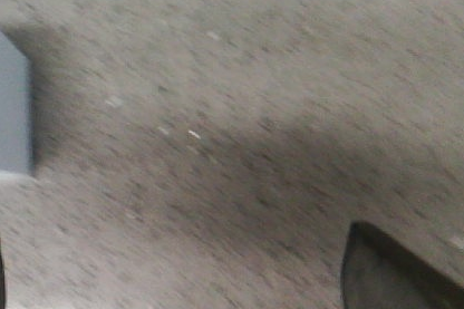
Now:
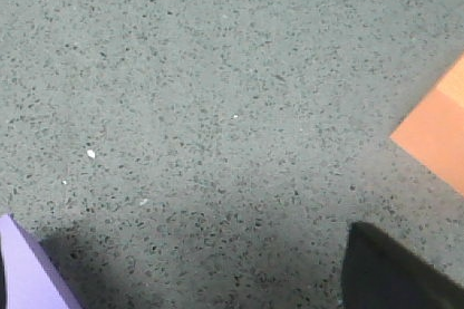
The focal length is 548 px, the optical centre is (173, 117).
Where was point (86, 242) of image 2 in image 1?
out of view
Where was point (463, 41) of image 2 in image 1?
out of view
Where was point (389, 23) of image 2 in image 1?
out of view
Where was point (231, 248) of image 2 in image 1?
out of view
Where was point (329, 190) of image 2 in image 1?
out of view
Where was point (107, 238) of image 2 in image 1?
out of view
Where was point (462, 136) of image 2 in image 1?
out of view
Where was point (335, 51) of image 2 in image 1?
out of view
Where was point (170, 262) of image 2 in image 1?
out of view
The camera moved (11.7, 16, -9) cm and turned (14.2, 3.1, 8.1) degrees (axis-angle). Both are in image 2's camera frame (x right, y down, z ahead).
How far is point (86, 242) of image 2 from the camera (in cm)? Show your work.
In image 1: out of view, so can't triangulate
Depth by eye ≈ 28.3 cm
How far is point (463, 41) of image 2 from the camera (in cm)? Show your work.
In image 1: out of view, so can't triangulate
Depth by eye ≈ 33.5 cm
